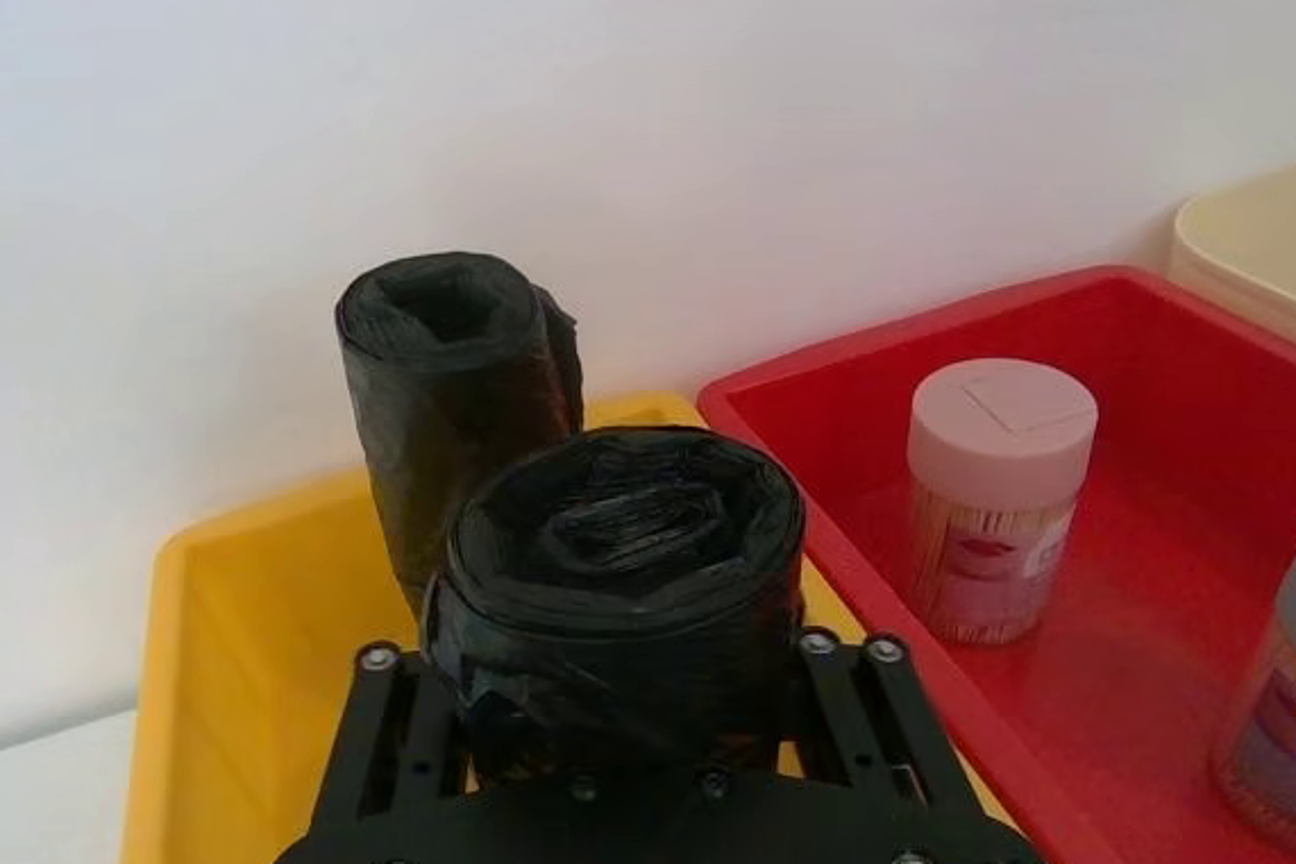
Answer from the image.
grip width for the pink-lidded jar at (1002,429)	4.6 centimetres
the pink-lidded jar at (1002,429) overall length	9.4 centimetres
